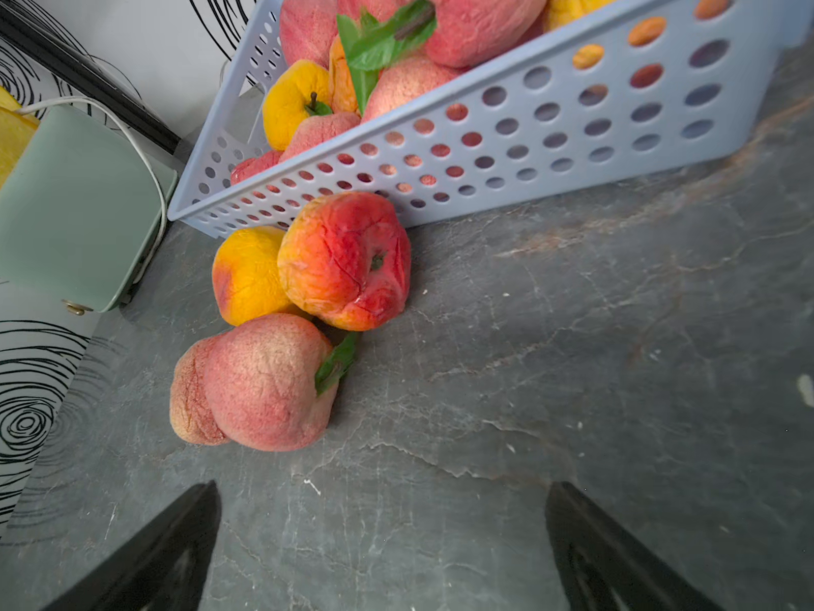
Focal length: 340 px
(1) To line up with the gripper, should the basket at (533, 128) travel right or left across the picture?
Solution: left
(2) which side of the image does the wrinkled pink peach at (266, 359) need to move toward to line up with the gripper?
Solution: right
(3) In this gripper-camera shot, is the orange-yellow peach at (344, 255) positioned more than 4 cm from the fingertips, measured point to point? Return a boolean.
Solution: true
